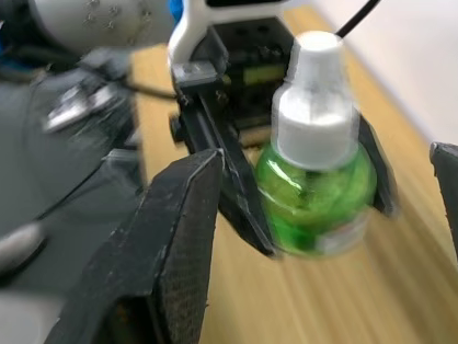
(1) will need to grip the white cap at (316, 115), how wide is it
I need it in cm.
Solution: 2.5cm
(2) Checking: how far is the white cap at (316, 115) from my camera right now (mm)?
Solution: 131mm
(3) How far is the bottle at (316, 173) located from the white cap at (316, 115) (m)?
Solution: 0.022m
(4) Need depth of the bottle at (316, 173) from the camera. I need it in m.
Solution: 0.141m
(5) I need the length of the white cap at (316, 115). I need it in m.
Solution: 0.044m
